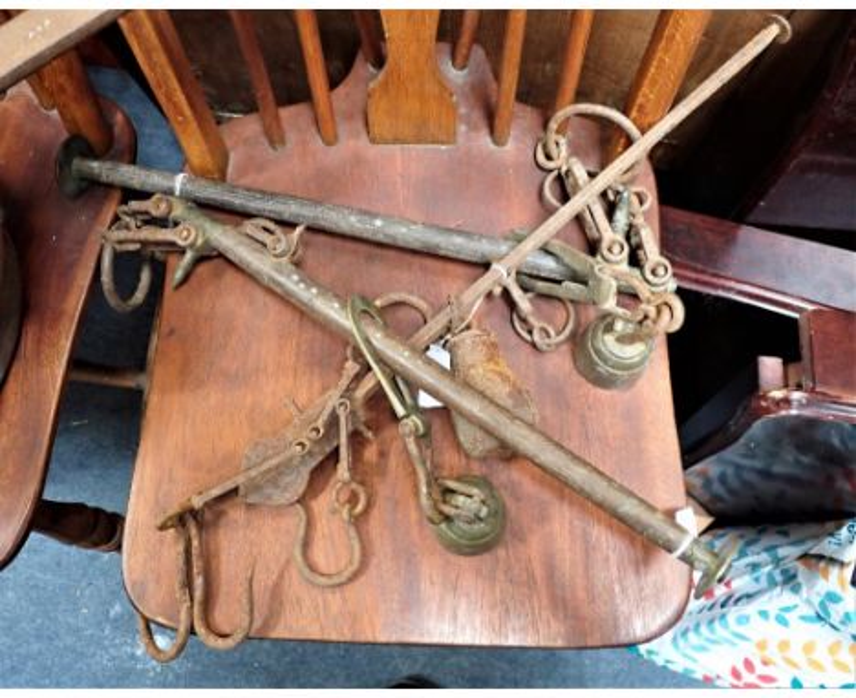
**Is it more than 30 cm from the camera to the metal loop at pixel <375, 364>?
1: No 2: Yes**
2: Yes

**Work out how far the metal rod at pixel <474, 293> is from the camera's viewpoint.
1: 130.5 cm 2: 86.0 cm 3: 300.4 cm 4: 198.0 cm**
2: 86.0 cm

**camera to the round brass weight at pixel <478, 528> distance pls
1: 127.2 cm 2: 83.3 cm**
2: 83.3 cm

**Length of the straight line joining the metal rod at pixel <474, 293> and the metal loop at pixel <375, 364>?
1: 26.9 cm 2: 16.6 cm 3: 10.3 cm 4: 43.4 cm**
3: 10.3 cm

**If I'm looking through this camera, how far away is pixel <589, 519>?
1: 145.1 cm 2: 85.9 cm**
2: 85.9 cm

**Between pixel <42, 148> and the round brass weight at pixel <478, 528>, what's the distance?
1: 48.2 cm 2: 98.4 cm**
1: 48.2 cm

